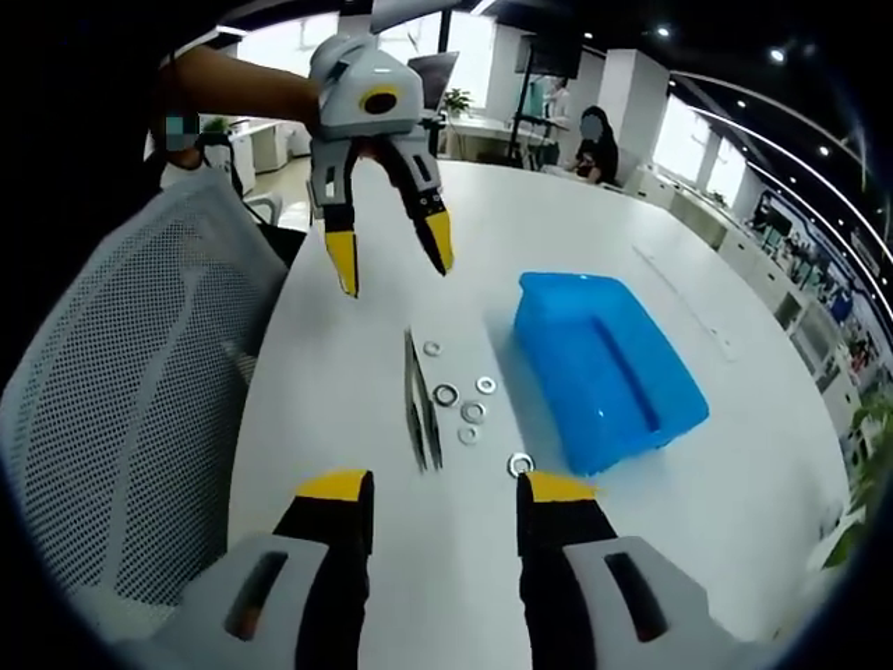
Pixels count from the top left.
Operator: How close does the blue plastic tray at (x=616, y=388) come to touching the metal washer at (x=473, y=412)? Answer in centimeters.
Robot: 4.4 cm.
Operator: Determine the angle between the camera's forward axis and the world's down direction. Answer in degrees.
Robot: 44 degrees.
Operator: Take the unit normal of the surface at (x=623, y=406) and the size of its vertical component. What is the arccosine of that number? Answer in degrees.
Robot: 0 degrees.
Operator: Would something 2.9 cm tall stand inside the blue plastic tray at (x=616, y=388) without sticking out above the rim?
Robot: Yes.
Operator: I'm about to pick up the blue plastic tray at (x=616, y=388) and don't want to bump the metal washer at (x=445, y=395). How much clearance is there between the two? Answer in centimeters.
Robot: 6.1 cm.
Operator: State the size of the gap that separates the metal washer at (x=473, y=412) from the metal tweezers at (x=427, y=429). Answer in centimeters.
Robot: 1.8 cm.
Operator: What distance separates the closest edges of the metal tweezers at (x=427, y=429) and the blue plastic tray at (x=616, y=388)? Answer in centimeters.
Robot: 8.0 cm.
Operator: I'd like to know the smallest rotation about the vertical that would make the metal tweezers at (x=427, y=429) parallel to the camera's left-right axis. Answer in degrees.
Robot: 80 degrees.
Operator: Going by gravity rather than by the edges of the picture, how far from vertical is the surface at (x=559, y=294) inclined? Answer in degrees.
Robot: 4 degrees.
